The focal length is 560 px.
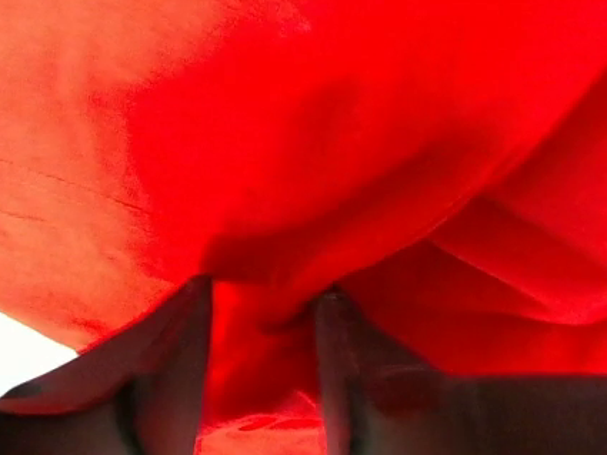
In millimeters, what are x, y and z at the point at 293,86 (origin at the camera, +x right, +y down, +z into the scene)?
(-2, -27, 109)

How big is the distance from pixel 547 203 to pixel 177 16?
0.081 metres

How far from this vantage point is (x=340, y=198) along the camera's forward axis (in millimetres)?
124

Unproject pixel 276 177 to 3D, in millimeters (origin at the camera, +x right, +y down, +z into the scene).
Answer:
(-6, -11, 123)

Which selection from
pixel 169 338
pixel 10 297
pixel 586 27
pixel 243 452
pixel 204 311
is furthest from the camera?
pixel 243 452

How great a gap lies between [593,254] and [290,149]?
6.7cm

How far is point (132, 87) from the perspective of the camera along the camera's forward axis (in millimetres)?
115

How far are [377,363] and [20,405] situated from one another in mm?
53

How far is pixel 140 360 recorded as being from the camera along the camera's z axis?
9.7cm

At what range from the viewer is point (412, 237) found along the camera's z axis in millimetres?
125

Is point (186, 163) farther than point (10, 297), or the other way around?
point (10, 297)

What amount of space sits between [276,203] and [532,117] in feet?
0.183

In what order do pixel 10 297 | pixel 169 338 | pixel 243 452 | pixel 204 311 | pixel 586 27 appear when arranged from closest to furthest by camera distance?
pixel 586 27, pixel 169 338, pixel 204 311, pixel 10 297, pixel 243 452

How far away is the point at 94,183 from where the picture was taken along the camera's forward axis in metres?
0.135

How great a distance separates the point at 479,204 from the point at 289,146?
43 millimetres

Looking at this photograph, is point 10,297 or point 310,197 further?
point 10,297

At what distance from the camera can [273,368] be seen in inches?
6.23

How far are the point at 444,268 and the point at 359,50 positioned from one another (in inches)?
2.34

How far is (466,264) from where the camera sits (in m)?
0.133

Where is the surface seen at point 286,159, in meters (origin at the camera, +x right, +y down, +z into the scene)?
(-0.004, -0.015, 0.120)

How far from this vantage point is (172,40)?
0.349ft

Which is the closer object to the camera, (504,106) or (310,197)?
(504,106)

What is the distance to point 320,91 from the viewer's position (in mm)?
109
